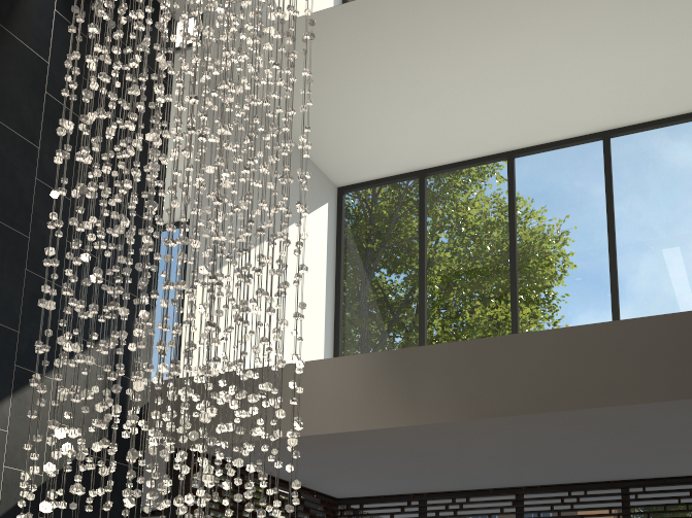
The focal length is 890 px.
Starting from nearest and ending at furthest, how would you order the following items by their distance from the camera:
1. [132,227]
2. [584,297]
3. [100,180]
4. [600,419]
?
[132,227]
[600,419]
[100,180]
[584,297]

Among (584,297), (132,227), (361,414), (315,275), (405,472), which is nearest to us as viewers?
(132,227)

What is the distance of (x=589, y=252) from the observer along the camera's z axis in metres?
7.71

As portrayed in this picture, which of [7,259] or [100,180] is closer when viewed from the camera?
[7,259]

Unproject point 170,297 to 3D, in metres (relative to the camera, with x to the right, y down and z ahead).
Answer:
(-1.21, 0.28, 6.29)

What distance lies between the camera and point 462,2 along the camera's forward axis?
6732 millimetres

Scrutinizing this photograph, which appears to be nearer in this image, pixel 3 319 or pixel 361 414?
pixel 3 319

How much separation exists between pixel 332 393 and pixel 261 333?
1821 mm

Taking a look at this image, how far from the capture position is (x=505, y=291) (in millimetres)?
7916

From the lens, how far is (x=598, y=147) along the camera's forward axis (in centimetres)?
807

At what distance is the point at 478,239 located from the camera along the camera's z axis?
825cm

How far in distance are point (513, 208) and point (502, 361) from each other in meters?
3.24

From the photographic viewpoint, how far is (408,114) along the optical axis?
26.2 feet

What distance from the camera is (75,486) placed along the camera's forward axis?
3919 mm

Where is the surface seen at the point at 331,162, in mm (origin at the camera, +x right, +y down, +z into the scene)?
(-126, -878, 8728)

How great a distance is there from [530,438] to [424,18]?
3.21m

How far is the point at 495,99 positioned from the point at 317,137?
1.64 meters

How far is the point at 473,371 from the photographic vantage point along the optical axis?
523cm

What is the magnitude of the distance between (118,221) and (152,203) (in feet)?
6.72

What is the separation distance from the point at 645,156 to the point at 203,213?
380 centimetres

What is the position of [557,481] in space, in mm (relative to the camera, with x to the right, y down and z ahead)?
(1686, 1754, 6834)

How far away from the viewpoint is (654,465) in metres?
6.21
